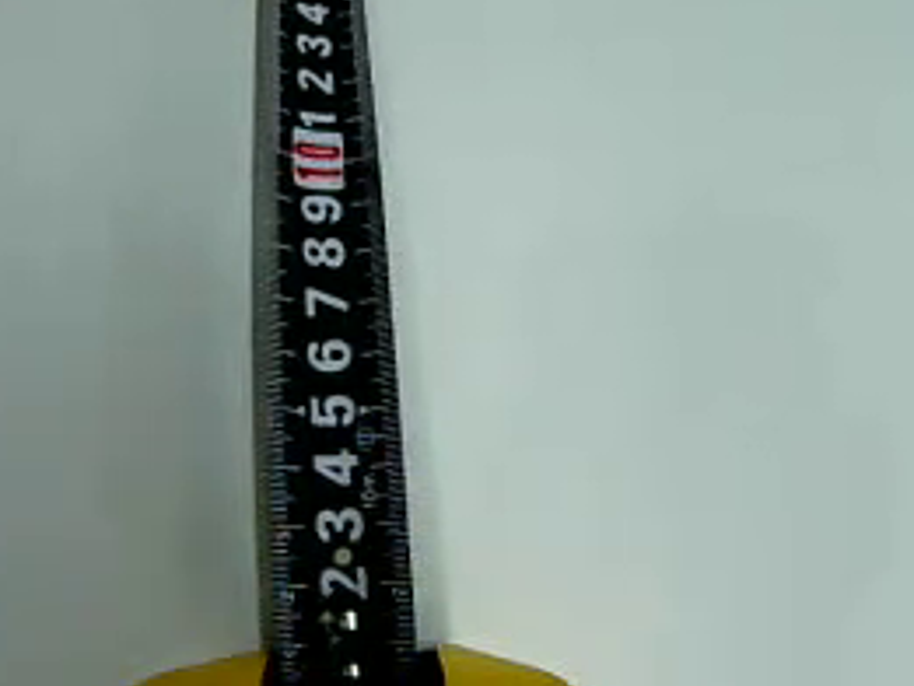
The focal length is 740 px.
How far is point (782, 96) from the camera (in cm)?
16.8
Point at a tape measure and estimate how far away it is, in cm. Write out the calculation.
Pixel: (330, 446)
Edges: (261, 260), (387, 252)
Span in the image = √((387 - 261)² + (260 - 252)²) = 126 px
Actual span ≈ 2.2 cm
Depth = focal length · actual span / span in the image = 740 · 2.2 / 126 = 12.9 cm
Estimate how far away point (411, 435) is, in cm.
14.1
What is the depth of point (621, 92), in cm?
16.6
